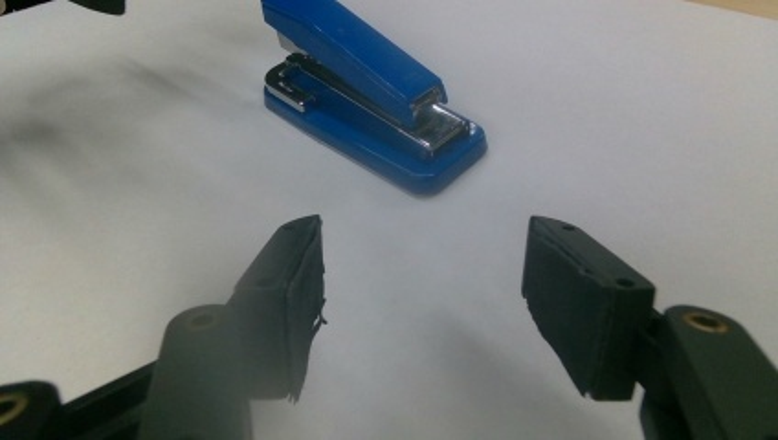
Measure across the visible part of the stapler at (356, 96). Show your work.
True size ≈ 5.8 cm
Edge pixels: (323, 141), (395, 46)
Size in pixels = √((395 - 323)² + (141 - 46)²) = 119 px
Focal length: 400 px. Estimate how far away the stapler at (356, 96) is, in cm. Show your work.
Distance from the camera = focal length · true size / size in pixels = 400 · 5.8 / 119 = 19.5 cm
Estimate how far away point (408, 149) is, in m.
0.180
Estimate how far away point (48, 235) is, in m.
0.185
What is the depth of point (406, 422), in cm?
12.0
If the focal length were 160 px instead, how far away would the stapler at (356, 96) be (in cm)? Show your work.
Distance from the camera = focal length · true size / size in pixels = 160 · 5.8 / 119 = 7.8 cm
